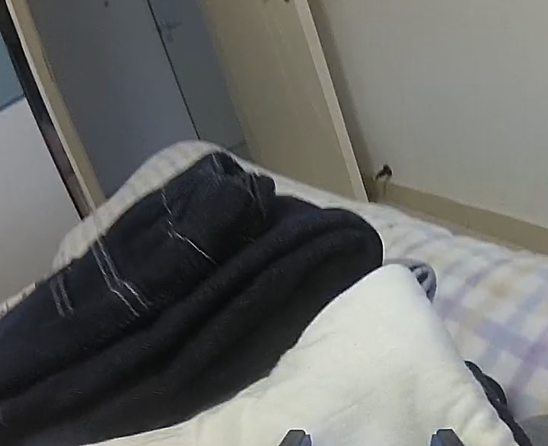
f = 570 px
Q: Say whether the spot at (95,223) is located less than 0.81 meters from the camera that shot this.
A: No.
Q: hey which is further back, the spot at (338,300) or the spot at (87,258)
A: The spot at (87,258).
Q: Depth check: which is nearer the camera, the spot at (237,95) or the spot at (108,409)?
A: The spot at (108,409).
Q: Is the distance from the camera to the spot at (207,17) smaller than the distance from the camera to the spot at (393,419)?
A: No.
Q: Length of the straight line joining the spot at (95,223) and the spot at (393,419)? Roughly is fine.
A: 1.24 meters.
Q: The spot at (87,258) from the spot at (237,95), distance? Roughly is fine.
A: 2.32 meters.
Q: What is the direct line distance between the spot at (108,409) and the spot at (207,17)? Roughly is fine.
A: 2.49 meters.
